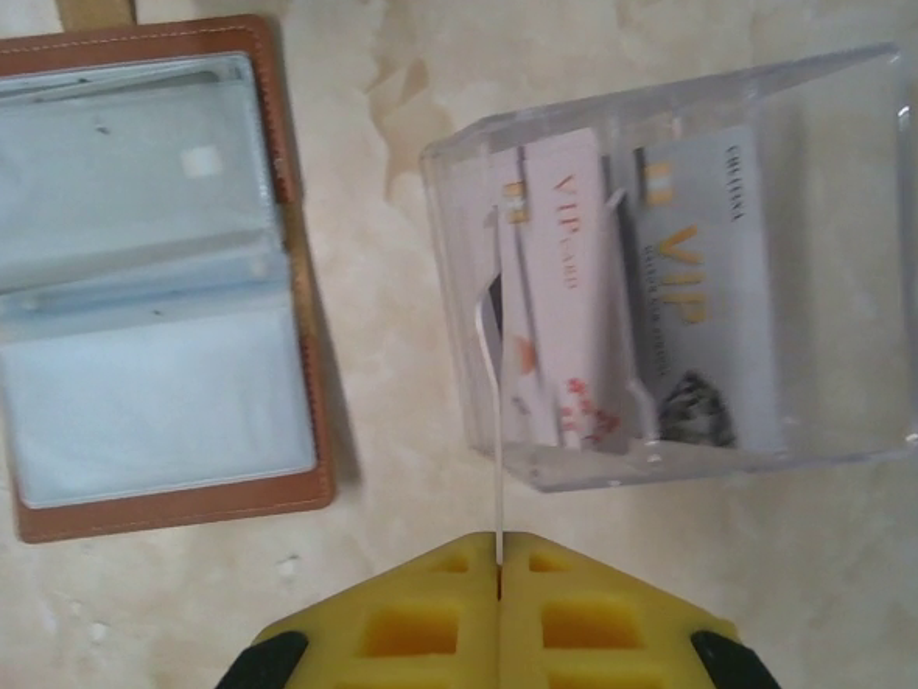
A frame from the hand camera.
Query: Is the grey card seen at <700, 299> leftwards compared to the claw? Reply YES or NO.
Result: NO
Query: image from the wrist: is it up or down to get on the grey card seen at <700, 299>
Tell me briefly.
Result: Up, in the camera frame.
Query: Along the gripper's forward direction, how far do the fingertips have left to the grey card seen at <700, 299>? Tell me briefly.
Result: The grey card seen at <700, 299>: 3.2 inches.
